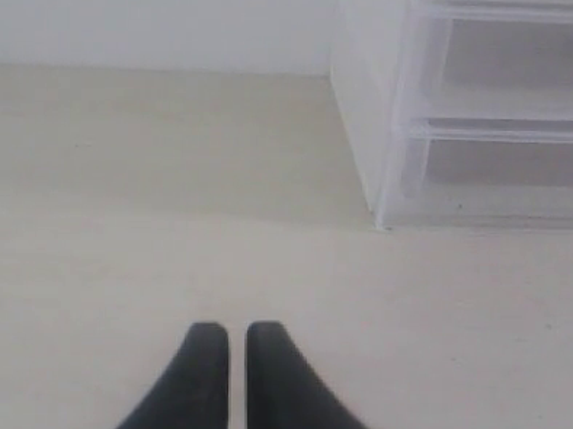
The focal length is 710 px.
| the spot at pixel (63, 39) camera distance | 640mm |
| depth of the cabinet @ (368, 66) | 501mm |
